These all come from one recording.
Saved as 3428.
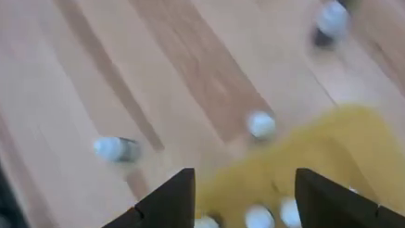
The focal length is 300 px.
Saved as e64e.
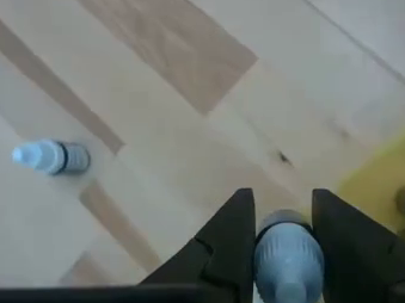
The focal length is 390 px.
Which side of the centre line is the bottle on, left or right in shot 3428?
left
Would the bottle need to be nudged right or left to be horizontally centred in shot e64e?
right
